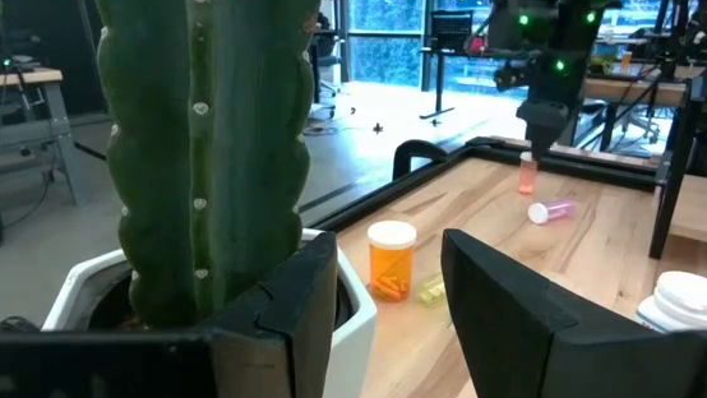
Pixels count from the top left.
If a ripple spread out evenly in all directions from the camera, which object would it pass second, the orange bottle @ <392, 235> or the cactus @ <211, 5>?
The orange bottle
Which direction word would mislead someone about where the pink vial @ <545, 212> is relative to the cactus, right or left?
Left
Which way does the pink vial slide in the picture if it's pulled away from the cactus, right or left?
Right
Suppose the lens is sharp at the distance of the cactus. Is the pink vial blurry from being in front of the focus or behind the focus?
Behind the focus
